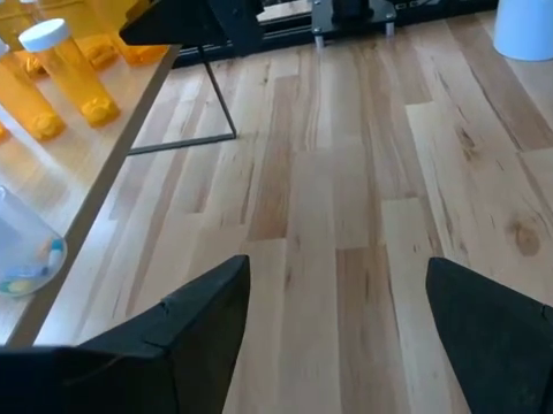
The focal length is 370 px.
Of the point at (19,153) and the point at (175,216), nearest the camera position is the point at (19,153).
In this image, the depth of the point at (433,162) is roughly 14.1 inches.
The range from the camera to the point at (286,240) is 13.5 inches.
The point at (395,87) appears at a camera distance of 17.9 inches.
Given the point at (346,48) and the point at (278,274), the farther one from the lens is the point at (346,48).
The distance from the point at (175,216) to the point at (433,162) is 10.6 inches.
